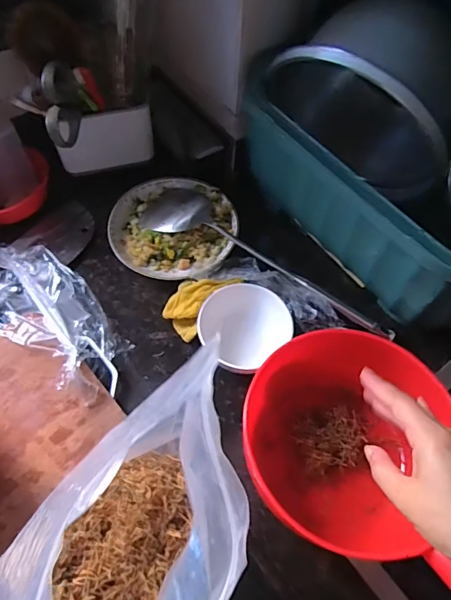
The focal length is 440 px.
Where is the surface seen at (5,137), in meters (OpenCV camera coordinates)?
(-0.302, -0.223, 0.600)

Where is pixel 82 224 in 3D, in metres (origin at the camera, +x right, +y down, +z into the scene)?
(-0.213, -0.112, 0.650)

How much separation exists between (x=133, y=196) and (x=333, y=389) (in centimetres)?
38.9

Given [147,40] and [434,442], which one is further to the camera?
[147,40]

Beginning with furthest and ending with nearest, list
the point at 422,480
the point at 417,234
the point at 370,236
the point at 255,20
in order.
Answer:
the point at 255,20, the point at 370,236, the point at 417,234, the point at 422,480

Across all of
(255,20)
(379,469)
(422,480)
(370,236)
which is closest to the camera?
(422,480)

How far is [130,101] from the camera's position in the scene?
0.606 m

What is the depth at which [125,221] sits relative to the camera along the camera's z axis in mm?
637

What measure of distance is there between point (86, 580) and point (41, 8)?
1.957ft

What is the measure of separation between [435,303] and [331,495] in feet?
0.782

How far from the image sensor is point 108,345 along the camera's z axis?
54.5cm

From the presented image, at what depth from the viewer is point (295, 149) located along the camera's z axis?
512mm

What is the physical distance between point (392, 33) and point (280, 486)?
51.3 cm

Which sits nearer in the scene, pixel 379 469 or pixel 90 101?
pixel 379 469

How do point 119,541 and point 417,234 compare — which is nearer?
point 119,541

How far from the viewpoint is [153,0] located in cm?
53.8

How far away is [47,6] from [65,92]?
9.3cm

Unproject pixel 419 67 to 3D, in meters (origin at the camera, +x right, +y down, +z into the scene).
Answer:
(0.206, -0.248, 0.485)

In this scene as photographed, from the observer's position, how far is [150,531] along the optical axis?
307mm

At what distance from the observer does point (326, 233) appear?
583 millimetres

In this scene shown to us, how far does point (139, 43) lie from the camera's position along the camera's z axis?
55.8cm

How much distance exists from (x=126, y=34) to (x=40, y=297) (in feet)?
1.131

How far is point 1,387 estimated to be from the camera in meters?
0.507
